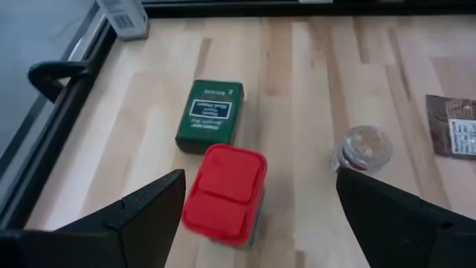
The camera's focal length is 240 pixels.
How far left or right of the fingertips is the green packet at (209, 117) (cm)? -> It comes to 4.3 centimetres left.
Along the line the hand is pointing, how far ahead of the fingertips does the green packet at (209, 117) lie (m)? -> 0.149 metres in the pointing direction.
